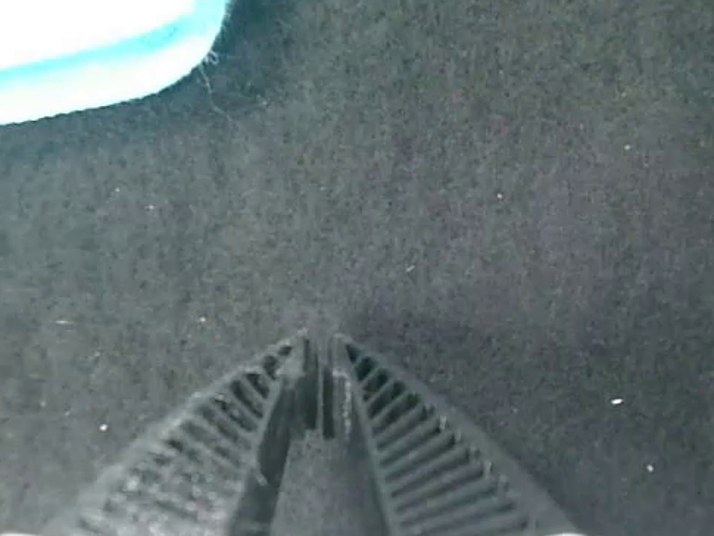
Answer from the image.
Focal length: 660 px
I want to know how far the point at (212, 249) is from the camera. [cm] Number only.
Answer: 15.5
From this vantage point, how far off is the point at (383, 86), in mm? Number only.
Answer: 153
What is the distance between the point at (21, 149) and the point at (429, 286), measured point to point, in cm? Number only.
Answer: 10.2
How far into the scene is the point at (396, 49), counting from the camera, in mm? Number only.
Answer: 153
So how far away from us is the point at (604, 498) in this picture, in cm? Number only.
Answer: 14.2
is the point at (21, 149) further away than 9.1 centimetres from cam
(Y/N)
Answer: Y.
